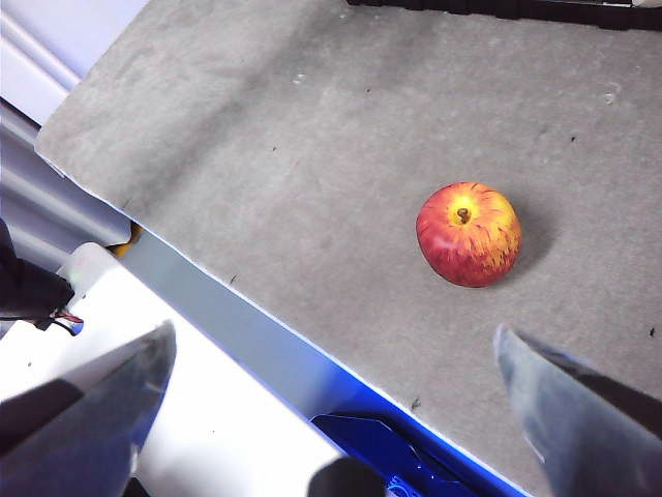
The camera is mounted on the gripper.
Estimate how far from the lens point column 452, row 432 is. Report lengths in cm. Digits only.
32.0

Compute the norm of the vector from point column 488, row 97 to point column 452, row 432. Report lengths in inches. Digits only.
11.6

